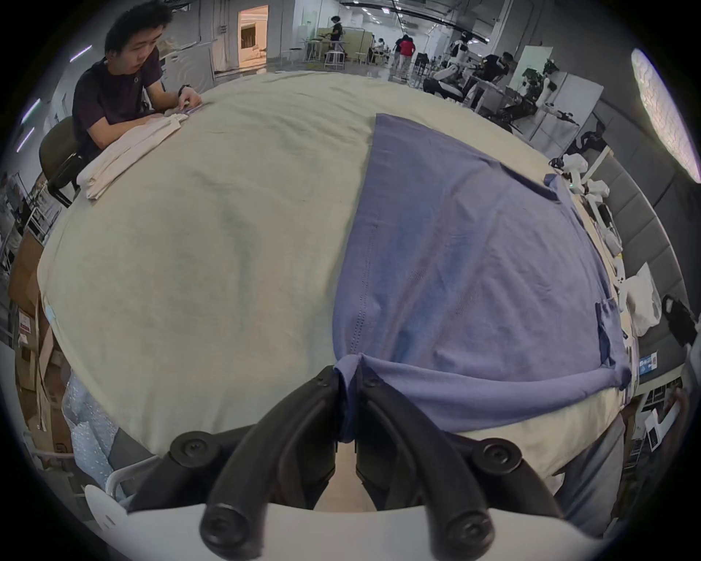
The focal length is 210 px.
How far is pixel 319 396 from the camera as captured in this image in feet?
0.254

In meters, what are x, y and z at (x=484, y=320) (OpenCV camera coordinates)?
(0.114, 0.033, 0.152)

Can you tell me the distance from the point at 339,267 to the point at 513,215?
27.5 cm

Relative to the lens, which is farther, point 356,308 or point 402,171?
point 402,171

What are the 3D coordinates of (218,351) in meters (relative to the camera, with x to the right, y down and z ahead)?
(-0.088, 0.047, 0.115)

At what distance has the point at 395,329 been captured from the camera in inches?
5.44

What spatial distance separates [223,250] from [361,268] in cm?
11.3

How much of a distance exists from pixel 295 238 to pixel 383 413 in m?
0.138

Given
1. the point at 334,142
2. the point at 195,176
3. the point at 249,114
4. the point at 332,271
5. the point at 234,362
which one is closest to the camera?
the point at 234,362

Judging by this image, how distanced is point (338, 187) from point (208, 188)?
144mm

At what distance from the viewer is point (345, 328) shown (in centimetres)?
13.3

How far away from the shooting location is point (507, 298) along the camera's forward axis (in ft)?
0.532

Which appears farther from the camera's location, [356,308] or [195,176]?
[195,176]

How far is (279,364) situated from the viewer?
0.119 metres

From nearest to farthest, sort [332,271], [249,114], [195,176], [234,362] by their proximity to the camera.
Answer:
1. [234,362]
2. [332,271]
3. [195,176]
4. [249,114]

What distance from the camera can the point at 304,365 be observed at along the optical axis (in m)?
0.121

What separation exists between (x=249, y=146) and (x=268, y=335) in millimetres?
251

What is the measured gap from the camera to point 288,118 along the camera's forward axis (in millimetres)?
269

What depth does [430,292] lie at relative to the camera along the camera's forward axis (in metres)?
0.155

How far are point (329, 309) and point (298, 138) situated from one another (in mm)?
243

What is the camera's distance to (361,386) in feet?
0.269

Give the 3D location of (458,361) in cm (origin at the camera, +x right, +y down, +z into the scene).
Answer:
(8.0, 5.9, 13.4)

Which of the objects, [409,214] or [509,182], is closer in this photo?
[409,214]
